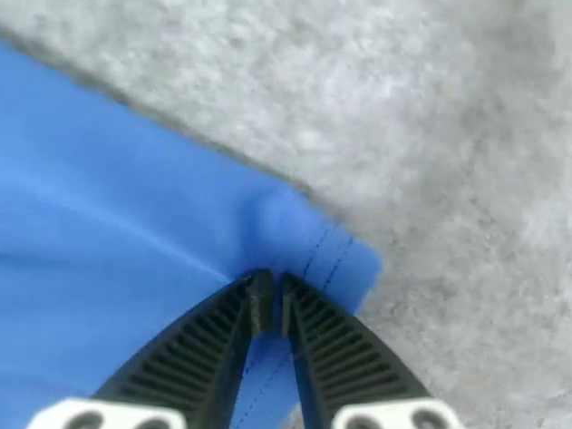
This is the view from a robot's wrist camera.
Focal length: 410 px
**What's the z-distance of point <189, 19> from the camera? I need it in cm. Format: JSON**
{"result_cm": 10.6}

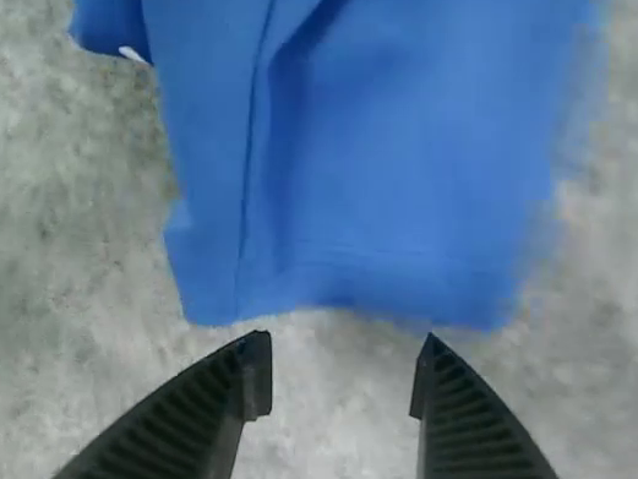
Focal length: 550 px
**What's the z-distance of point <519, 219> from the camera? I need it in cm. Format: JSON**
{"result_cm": 15.2}

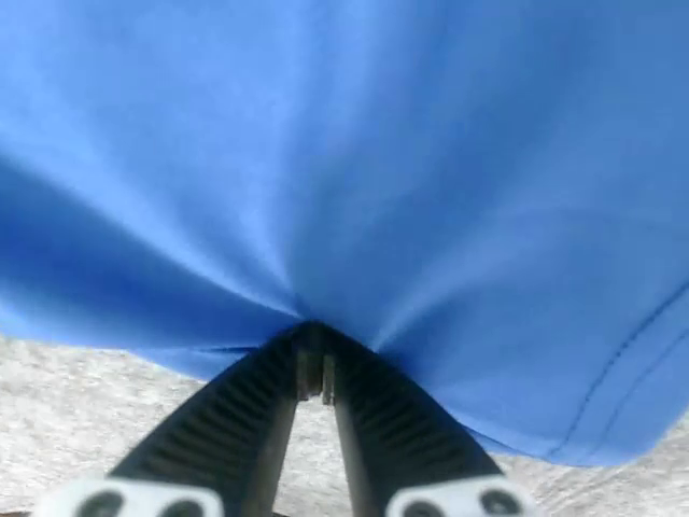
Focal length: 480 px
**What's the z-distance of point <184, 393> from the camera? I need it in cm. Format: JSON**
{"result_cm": 15.0}

